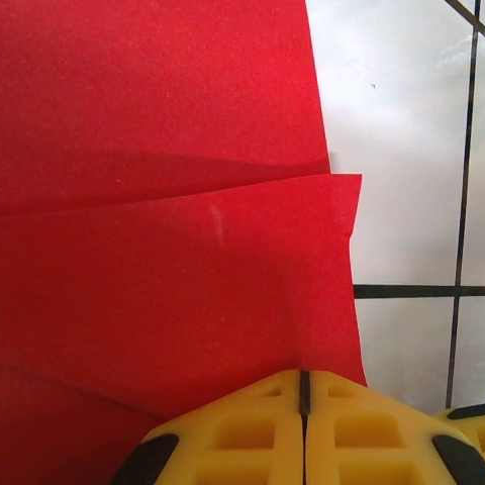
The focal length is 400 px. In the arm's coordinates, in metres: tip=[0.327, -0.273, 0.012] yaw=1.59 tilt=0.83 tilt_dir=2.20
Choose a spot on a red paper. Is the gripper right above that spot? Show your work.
Red paper: pixel (124, 100)
Going straight down, the gripper lands at: (294, 385)
Error right in the picture ≈ -0.039 m
Error up in the picture ≈ 0.060 m
Picture right, in the arm's axes = (cos(yaw), sin(yaw)) = (cos(1.59), sin(1.59)) = (-0.019, 1.000)
Picture up, in the arm's axes = (-sin(yaw), cos(yaw)) = (-1.000, -0.019)
Move = error right · picture right + error up · picture up = -0.039 · (-0.019, 1.000) + 0.060 · (-1.000, -0.019) = (-0.059, -0.040) m
New position = tip + move = (0.327, -0.273) + (-0.059, -0.040) = (0.268, -0.313) m
Length of the move = √((-0.059)² + (-0.040)²) = 0.071 m
Lined up (within 0.02 m)? 0.071 ≥ 0.02, so no
